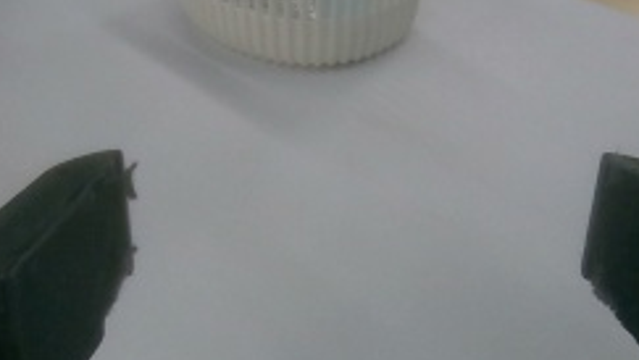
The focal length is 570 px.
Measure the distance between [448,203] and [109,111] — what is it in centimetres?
16.7

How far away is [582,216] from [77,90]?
0.245m

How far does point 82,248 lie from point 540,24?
0.330 meters

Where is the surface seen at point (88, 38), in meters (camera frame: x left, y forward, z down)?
(0.136, 0.326, -0.083)

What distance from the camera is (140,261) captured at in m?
0.214

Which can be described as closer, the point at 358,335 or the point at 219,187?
the point at 358,335

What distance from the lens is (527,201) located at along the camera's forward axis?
23.9 centimetres

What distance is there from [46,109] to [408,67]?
0.189 meters

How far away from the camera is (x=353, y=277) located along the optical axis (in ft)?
0.692

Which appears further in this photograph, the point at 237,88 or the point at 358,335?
the point at 237,88

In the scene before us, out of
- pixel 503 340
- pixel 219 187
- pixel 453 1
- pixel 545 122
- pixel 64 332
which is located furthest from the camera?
pixel 453 1

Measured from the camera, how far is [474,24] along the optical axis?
0.341m

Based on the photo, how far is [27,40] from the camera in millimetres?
323

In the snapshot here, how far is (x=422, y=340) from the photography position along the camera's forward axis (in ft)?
0.635

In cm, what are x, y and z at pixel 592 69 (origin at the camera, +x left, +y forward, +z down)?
(-14.8, 31.0, -6.0)

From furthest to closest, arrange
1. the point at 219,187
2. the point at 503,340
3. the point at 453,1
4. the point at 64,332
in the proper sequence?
1. the point at 453,1
2. the point at 219,187
3. the point at 503,340
4. the point at 64,332

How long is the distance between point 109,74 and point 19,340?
0.853 ft

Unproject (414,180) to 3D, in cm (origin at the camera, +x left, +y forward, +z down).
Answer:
(-4.0, 24.6, 0.0)

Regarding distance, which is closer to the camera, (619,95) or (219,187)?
(219,187)

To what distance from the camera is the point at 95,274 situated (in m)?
0.081

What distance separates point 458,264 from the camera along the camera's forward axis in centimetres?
21.5

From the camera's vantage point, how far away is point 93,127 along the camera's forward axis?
268 mm
